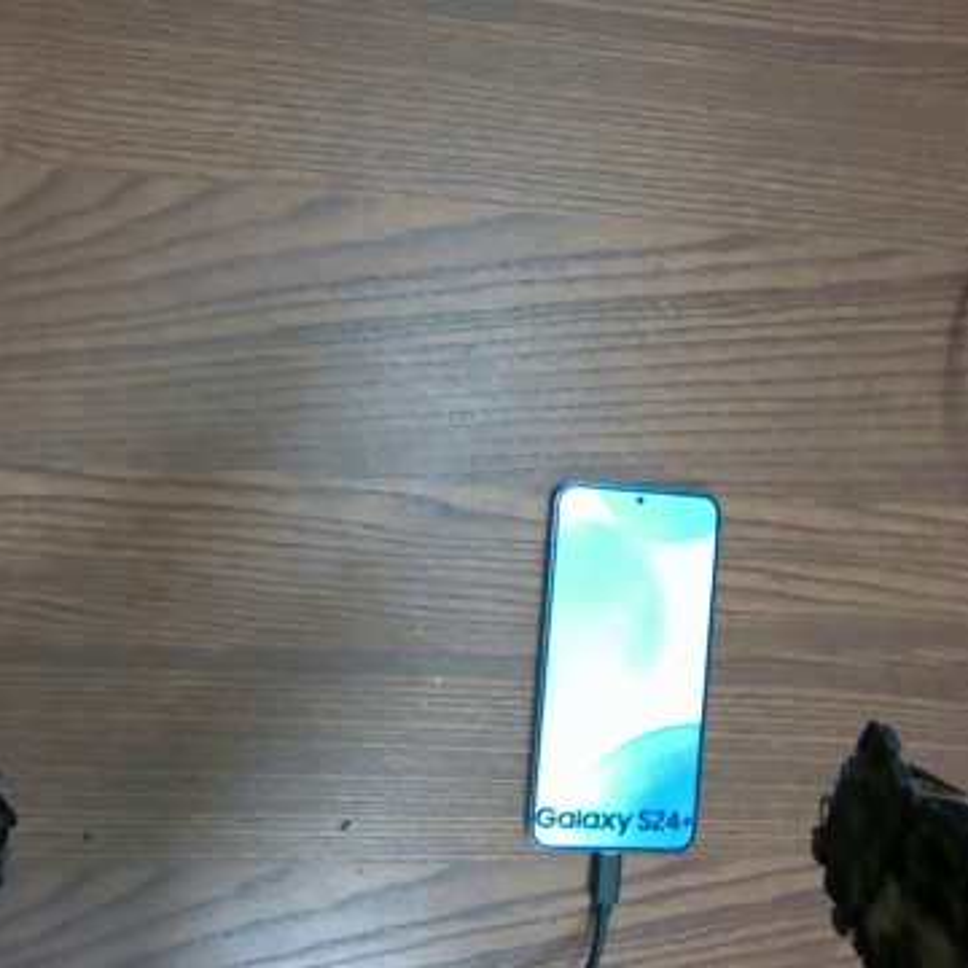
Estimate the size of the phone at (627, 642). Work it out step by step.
Actual size ≈ 15.7 cm
Endpoints: (612, 850), (639, 488)
Size in pixels = √((639 - 612)² + (850 - 488)²) = 363 px
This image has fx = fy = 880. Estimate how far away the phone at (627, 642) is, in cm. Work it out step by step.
Distance = focal length · actual size / size in pixels = 880 · 15.7 / 363 = 38.1 cm
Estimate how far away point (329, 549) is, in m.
0.367
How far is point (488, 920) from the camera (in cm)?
37.8
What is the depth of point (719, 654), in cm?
39.3
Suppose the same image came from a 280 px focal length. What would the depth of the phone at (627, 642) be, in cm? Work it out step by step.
Distance = focal length · actual size / size in pixels = 280 · 15.7 / 363 = 12.1 cm
